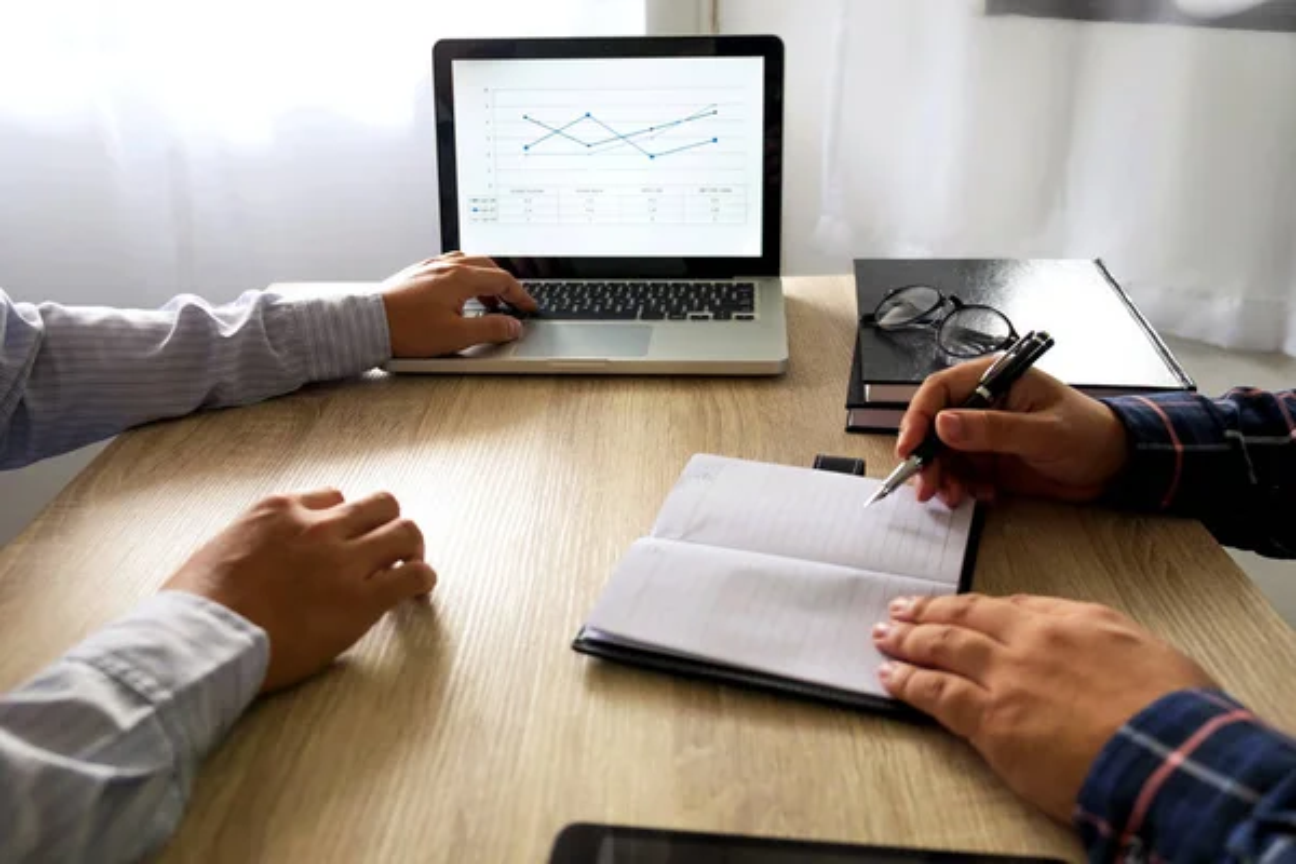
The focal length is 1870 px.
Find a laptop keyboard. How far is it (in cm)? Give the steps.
Pixel: (644, 301)
Endpoints: (528, 290), (754, 303)
Apparent size = √((754 − 528)² + (303 − 290)²) = 226 px
Actual size ≈ 18.4 cm
Distance = focal length × actual size / apparent size = 1870 × 18.4 / 226 = 152.2 cm
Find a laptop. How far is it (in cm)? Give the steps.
Pixel: (618, 197)
Endpoints: (441, 42), (787, 361)
Apparent size = √((787 − 441)² + (361 − 42)²) = 471 px
Actual size ≈ 38.8 cm
Distance = focal length × actual size / apparent size = 1870 × 38.8 / 471 = 154.0 cm
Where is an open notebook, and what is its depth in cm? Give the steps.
Pixel: (776, 577)
Endpoints: (595, 608), (975, 547)
Apparent size = √((975 − 595)² + (608 − 547)²) = 385 px
Actual size ≈ 22.5 cm
Distance = focal length × actual size / apparent size = 1870 × 22.5 / 385 = 109.3 cm
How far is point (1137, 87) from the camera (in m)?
1.775
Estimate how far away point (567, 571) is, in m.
1.124
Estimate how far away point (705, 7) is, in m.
1.883
